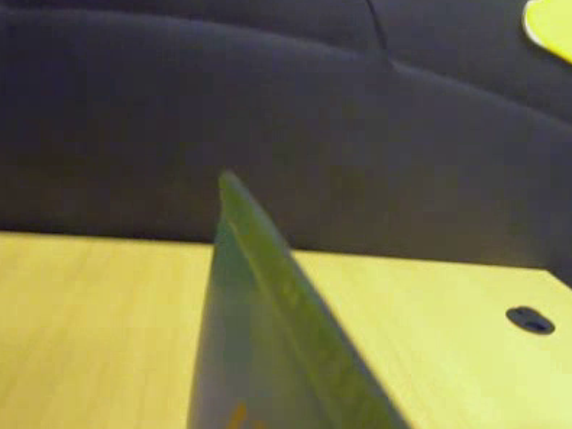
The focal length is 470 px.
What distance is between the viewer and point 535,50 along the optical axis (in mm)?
394

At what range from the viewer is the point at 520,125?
16.96 inches

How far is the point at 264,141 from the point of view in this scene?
0.402 meters

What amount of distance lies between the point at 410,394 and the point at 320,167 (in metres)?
0.238

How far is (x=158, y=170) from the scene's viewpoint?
0.401 metres

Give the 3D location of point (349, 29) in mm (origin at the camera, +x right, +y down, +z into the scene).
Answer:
(56, -179, 364)

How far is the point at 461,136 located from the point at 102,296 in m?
0.364

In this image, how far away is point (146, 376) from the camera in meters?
0.262

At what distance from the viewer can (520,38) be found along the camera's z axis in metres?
0.386

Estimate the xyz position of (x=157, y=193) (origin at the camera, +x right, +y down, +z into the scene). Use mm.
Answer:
(-117, -24, 413)

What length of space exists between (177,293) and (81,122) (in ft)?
0.613

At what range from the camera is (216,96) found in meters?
0.375

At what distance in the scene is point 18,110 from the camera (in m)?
0.347

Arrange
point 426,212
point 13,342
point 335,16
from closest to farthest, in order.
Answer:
point 13,342 < point 335,16 < point 426,212

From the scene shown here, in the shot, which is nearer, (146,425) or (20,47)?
(146,425)

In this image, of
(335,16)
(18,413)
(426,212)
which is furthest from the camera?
(426,212)

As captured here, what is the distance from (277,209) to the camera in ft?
1.442

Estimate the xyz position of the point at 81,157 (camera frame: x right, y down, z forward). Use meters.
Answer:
(-0.179, -0.062, 0.382)

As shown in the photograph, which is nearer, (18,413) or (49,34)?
(18,413)

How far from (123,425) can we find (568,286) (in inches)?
22.98

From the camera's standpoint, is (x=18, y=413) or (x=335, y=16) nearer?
(x=18, y=413)

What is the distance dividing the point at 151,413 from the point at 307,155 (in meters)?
0.279

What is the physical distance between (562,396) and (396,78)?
33.0 centimetres
